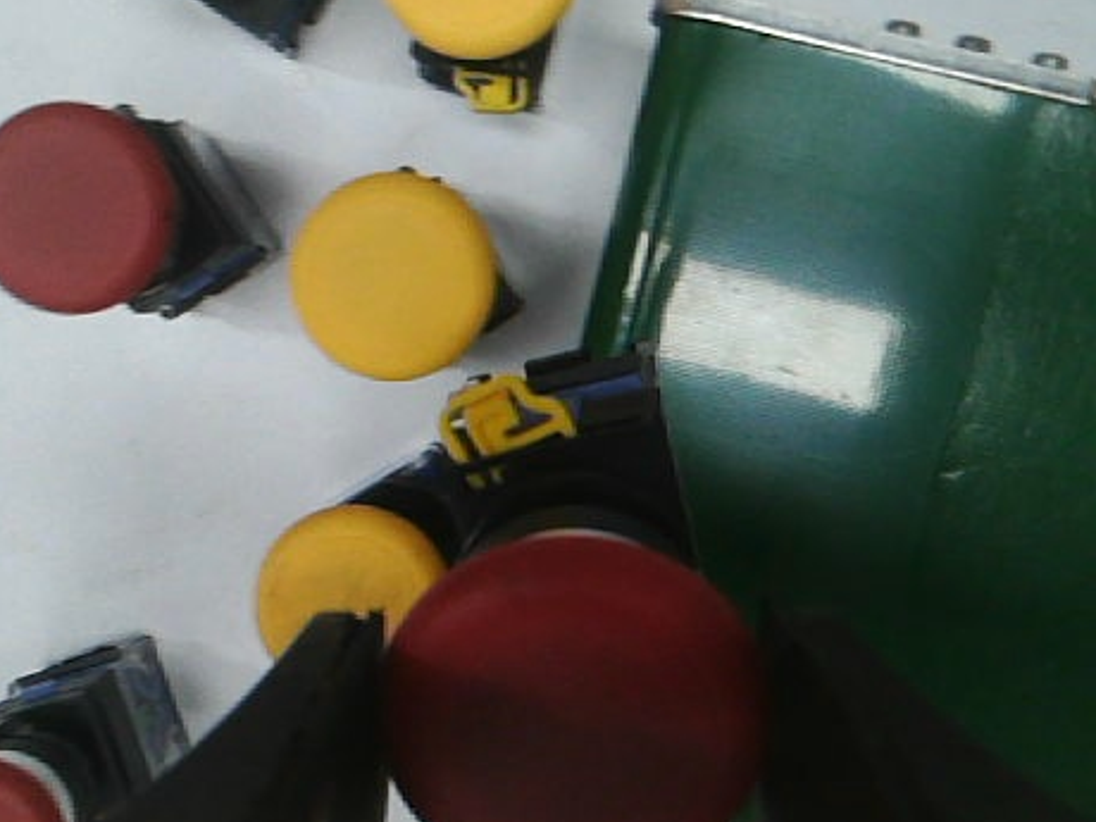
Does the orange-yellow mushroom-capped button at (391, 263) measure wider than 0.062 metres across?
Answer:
no
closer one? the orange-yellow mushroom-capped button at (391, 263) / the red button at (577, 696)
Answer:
For the orange-yellow mushroom-capped button at (391, 263) versus the red button at (577, 696), closer to the camera is the red button.
